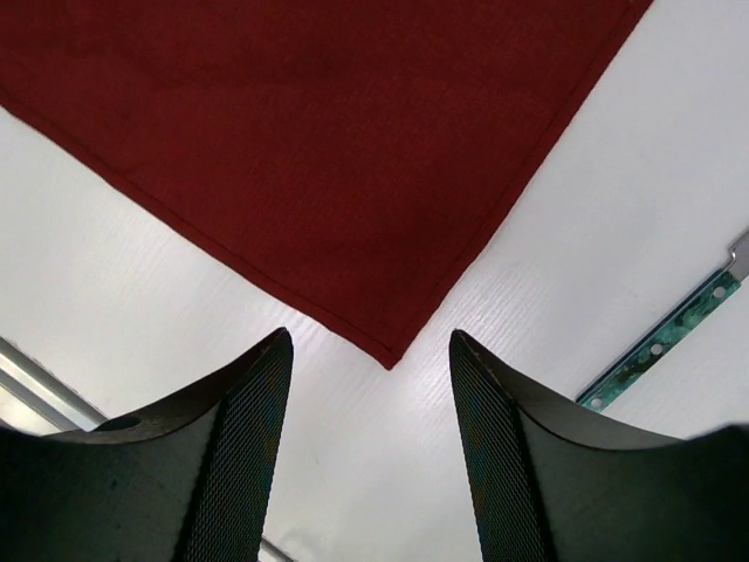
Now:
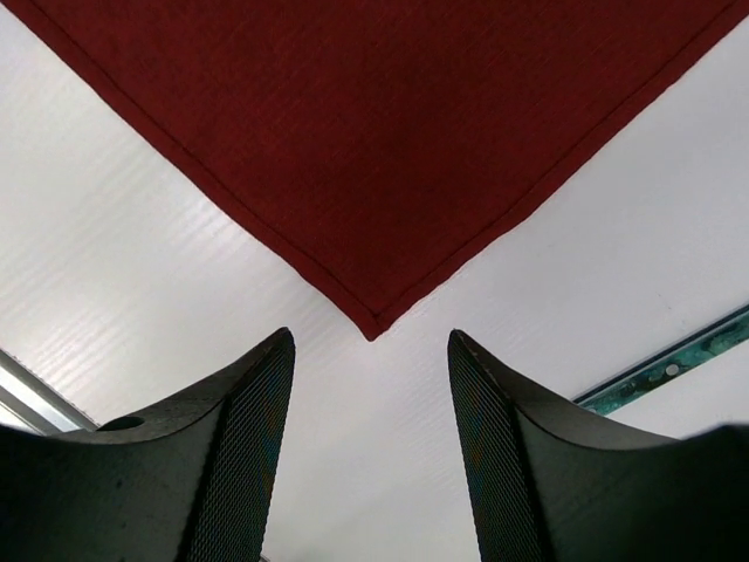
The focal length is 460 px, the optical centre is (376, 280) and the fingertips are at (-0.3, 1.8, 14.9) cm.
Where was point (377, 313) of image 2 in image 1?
[390, 347]
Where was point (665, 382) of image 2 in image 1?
[654, 362]
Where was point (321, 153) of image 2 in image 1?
[323, 234]
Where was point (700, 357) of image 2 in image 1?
[678, 333]
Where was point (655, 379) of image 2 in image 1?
[645, 361]
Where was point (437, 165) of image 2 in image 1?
[407, 224]
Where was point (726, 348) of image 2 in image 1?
[698, 320]
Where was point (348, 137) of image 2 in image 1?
[340, 219]
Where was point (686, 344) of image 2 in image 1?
[663, 324]
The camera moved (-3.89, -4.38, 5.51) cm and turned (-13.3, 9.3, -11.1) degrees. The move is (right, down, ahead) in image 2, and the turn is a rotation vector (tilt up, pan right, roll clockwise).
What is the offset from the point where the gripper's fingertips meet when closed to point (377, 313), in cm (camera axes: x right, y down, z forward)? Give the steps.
Match in image 1: (390, 347)
Lens distortion: small
Corrected for the turn = (390, 347) rotated by (13.3, -9.3, 11.1) degrees = (312, 234)
Parallax in y = 234 - 313 = -79 px
Pixels from centre = 234 - 280 = -46 px
Depth = (focal length * move down - pixels from centre * move ahead) / parallax = (460 * (-4.38) - (-46) * 5.51) / (-79) = (-2014.8 - (-253.46)) / (-79) = -1761.34 / (-79) = 22.3 cm
Right of the camera = (x - centre x) * depth / focal length = (377 - 376) * 22.3 / 460 = 0.0 cm
Down from the camera = (y - centre y) * depth / focal length = (313 - 280) * 22.3 / 460 = 1.6 cm
From the fingertips = (right, down, depth) - fingertips = (0.0, 1.6, 22.3) - (-0.3, 1.8, 14.9) = (0.3, -0.2, 7.4) cm
Would the fingertips close on that exact spot? no
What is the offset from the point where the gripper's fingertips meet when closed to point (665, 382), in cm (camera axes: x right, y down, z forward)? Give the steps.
Match in image 1: (654, 362)
Lens distortion: small
Corrected for the turn = (654, 362) rotated by (13.3, -9.3, 11.1) degrees = (547, 293)
Parallax in x = 547 - 665 = -118 px
Pixels from centre = 547 - 376 = 171 px
Depth = (focal length * move right - pixels from centre * move ahead) / parallax = (460 * (-3.89) - 171 * 5.51) / (-118) = (-1789.4 - 942.21) / (-118) = -2731.61 / (-118) = 23.1 cm
Right of the camera ≈ 14.7 cm
Down from the camera ≈ 5.2 cm
From the fingertips = (right, down, depth) - fingertips = (14.7, 5.2, 23.1) - (-0.3, 1.8, 14.9) = (15.0, 3.4, 8.2) cm
Would the fingertips close on that exact spot? no
